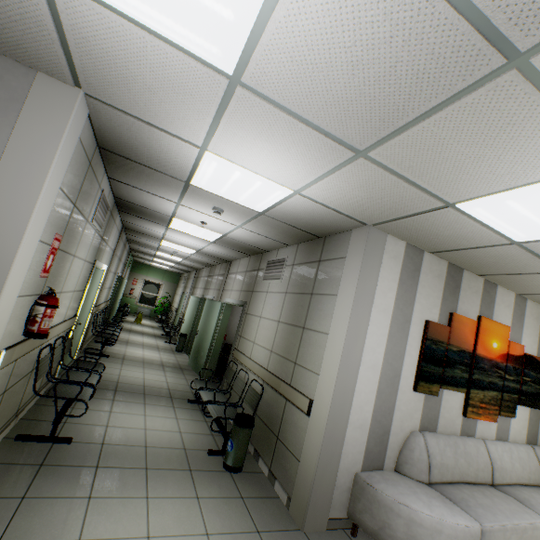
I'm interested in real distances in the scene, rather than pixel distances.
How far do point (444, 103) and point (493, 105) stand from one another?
0.73ft

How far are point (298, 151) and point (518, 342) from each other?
471 cm

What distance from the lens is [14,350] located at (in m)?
2.62

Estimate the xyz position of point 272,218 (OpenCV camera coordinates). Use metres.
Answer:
(0.04, -0.70, 4.12)

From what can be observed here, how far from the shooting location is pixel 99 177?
12.7 ft

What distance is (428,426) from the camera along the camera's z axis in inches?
146

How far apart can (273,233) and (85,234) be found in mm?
2661

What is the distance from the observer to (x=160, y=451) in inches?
148

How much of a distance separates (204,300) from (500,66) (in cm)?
1039

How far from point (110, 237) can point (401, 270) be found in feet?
18.6

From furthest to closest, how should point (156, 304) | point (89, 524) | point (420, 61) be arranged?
1. point (156, 304)
2. point (89, 524)
3. point (420, 61)

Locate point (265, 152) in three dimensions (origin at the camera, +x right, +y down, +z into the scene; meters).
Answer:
(-0.04, -0.98, 2.52)

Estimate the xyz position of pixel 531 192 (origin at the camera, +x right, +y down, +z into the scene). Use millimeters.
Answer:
(1865, -549, 2101)

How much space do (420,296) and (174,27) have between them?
3.63 metres

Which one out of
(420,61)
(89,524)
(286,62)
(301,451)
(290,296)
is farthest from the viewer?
(290,296)

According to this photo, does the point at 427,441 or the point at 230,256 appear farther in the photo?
the point at 230,256

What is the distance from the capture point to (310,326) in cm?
395

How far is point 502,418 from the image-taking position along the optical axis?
432cm

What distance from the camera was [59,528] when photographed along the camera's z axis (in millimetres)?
2298

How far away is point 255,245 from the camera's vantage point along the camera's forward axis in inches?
237

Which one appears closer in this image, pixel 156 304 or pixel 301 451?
pixel 301 451

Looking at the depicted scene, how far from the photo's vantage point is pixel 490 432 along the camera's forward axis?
4193 millimetres

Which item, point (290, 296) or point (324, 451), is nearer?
point (324, 451)
